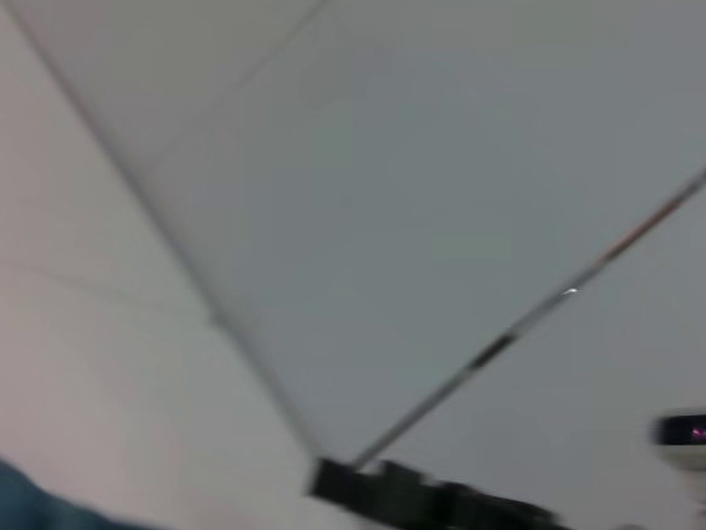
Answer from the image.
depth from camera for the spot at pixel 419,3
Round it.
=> 28 inches.
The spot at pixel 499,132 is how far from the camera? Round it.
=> 26 inches.
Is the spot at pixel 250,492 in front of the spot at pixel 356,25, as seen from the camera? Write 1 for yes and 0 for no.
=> 1
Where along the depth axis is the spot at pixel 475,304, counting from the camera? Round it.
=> 26 inches.
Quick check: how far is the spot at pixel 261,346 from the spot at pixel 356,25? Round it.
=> 13 inches.
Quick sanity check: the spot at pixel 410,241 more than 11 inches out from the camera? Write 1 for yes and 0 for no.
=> 1
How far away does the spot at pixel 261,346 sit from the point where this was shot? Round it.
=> 28 inches.
